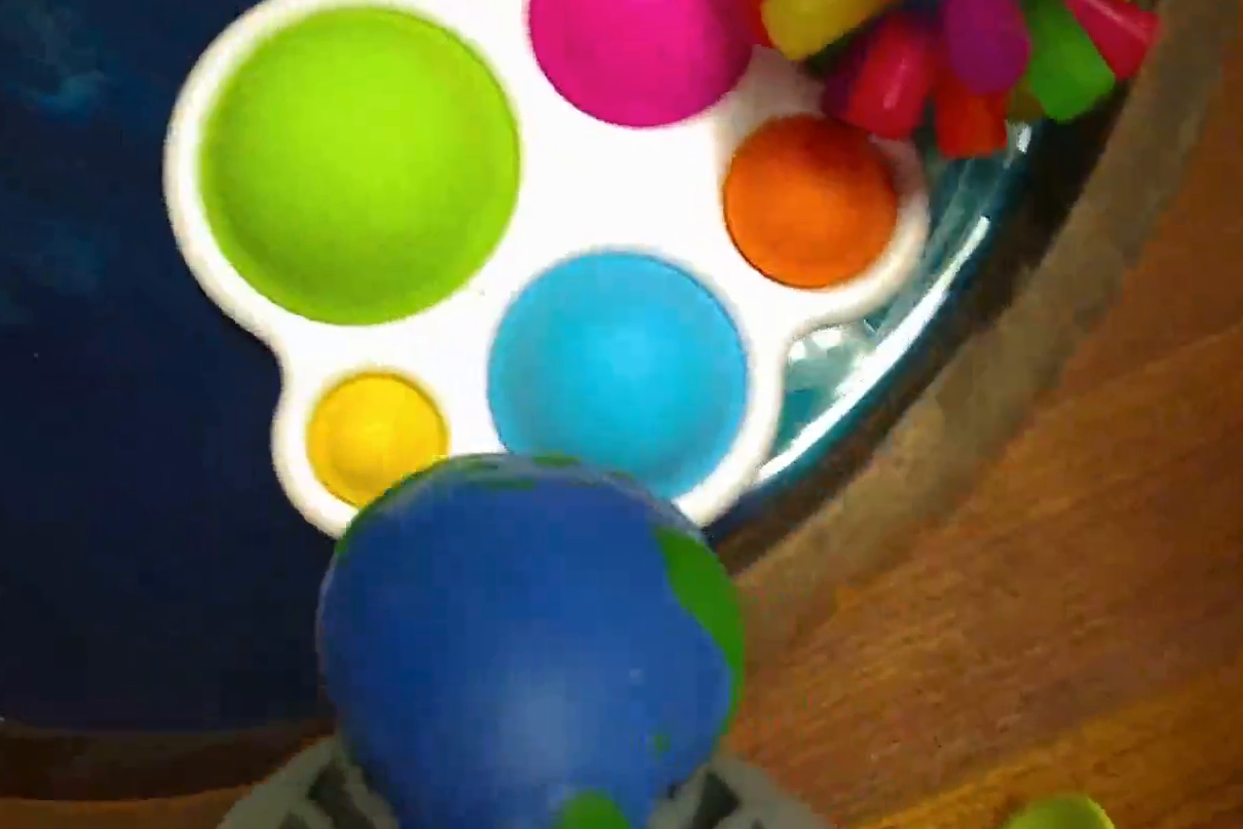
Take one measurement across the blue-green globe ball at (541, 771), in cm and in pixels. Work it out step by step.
Physical size ≈ 3.7 cm
Edge pixels: (396, 817), (731, 711)
Apparent size = √((731 - 396)² + (817 - 711)²) = 351 px
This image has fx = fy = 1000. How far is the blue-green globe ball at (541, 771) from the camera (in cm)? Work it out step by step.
Distance from the camera = focal length · physical size / apparent size = 1000 · 3.7 / 351 = 10.5 cm
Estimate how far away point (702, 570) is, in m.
0.112
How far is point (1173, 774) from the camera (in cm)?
20.6
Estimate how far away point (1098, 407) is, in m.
0.205
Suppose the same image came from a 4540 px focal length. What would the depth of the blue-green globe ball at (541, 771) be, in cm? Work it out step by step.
Distance from the camera = focal length · physical size / apparent size = 4540 · 3.7 / 351 = 47.9 cm
